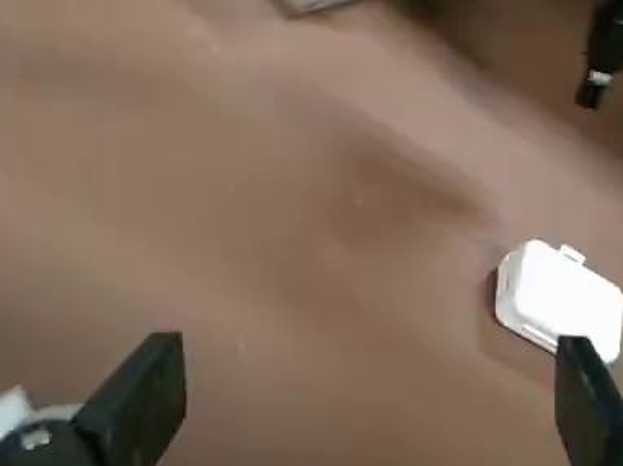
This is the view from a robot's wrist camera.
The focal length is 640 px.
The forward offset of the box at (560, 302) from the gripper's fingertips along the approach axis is 35.2 centimetres.
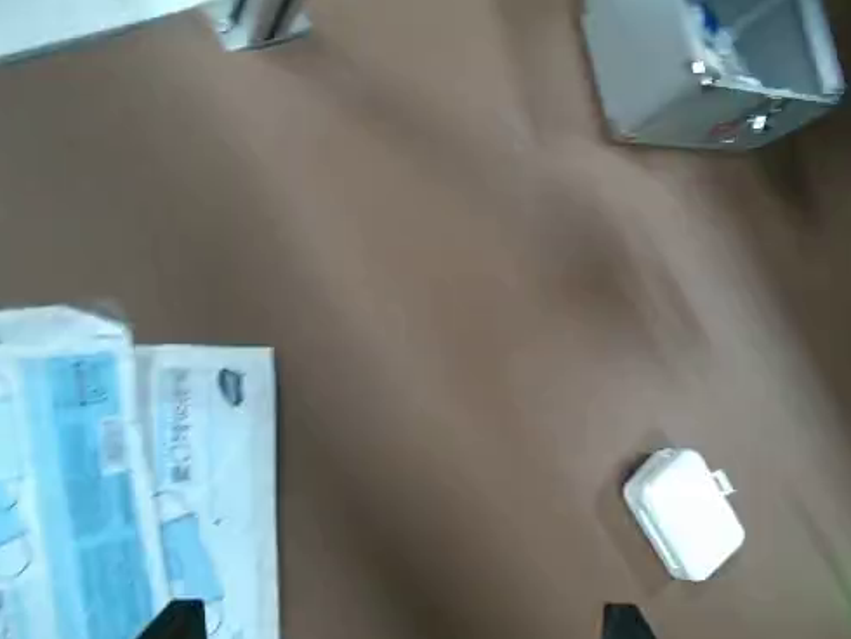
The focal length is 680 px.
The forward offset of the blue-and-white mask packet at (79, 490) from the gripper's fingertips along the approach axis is 21.7 centimetres.
